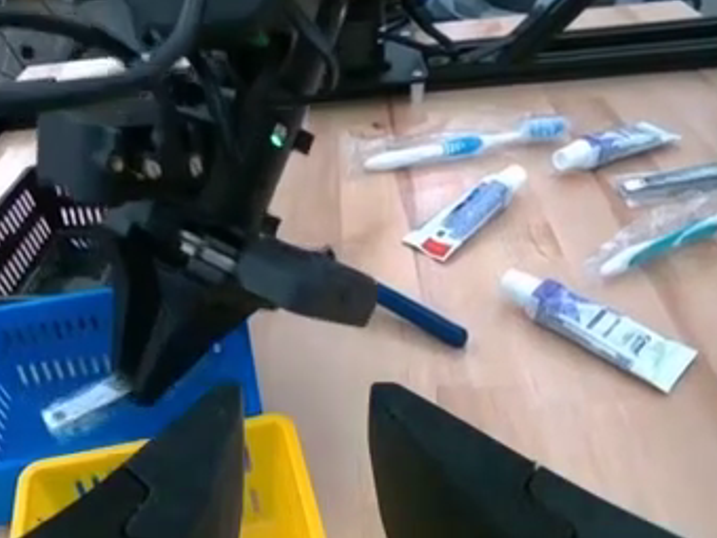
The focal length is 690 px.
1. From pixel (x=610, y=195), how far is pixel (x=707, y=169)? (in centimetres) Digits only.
6.8
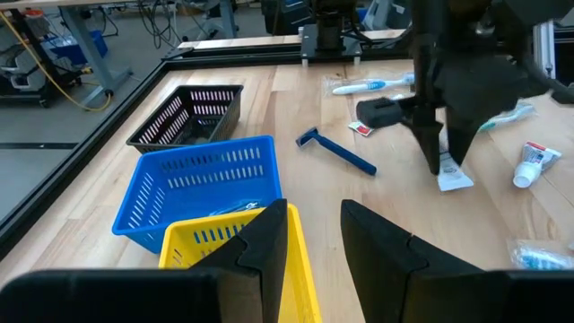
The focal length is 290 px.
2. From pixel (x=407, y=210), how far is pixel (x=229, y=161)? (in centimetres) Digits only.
21.0
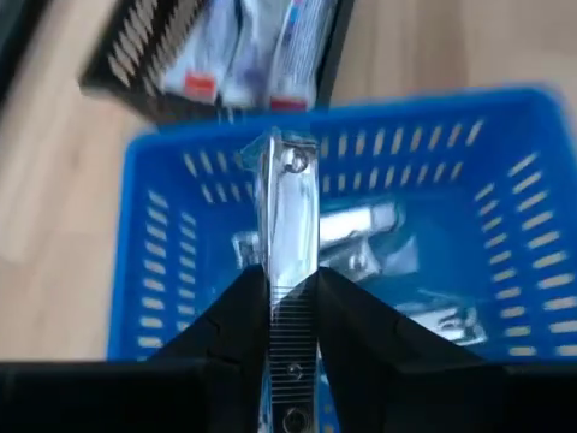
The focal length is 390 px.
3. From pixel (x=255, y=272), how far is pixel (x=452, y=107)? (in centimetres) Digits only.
9.4
